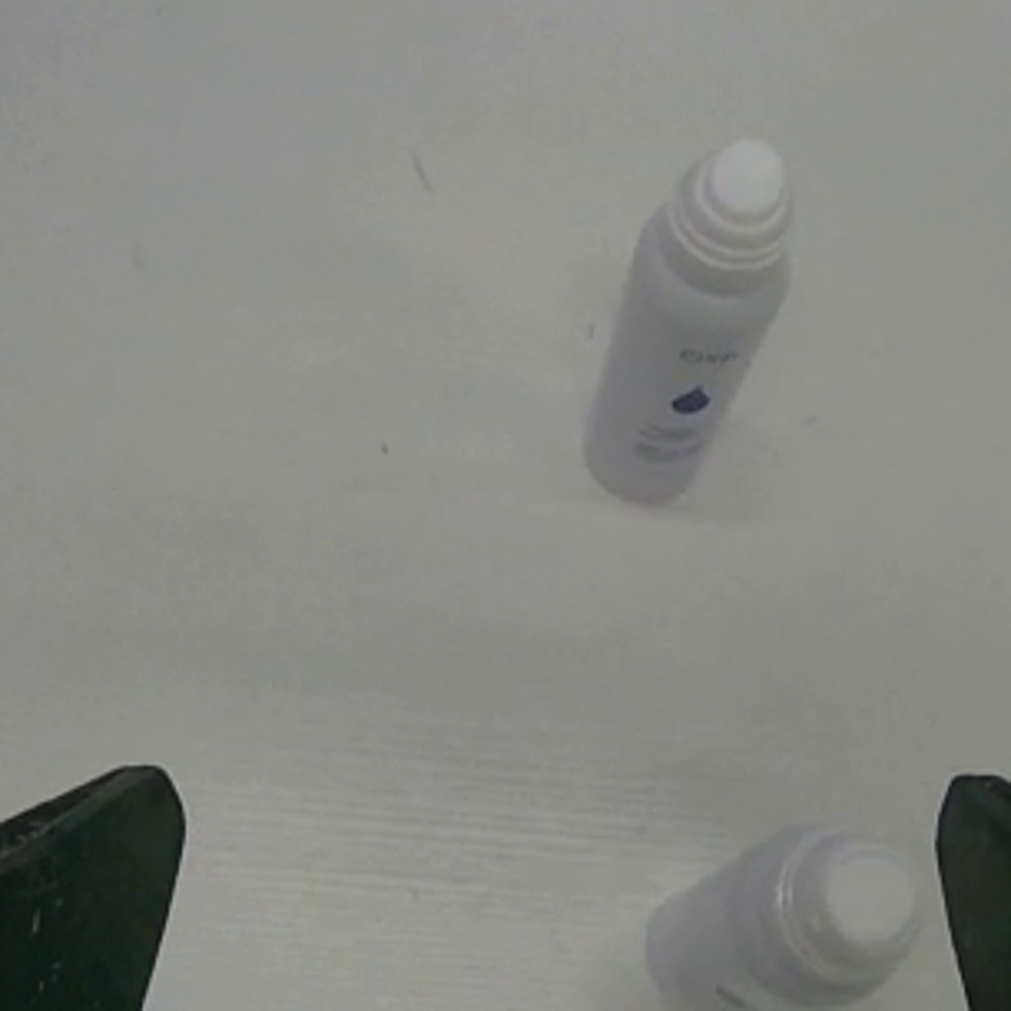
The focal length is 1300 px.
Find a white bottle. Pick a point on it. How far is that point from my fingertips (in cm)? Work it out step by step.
Where the fingertips would meet: pixel (558, 796), depth ~ 14.9 cm
White bottle: pixel (711, 253), depth ~ 32.7 cm
Ahead = object depth - fingertip depth = 32.7 - 14.9 = 17.8 cm
Right of the fingertips ~ 3.2 cm
Down from the fingertips ~ -11.7 cm
Straight-line distance = sqrt(ahead**2 + right**2 + down**2) = sqrt(17.8**2 + 3.2**2 + (-11.7)**2) = 21.5 cm
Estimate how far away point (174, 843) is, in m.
0.15
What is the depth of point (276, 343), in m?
0.46
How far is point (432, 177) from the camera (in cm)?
48.9
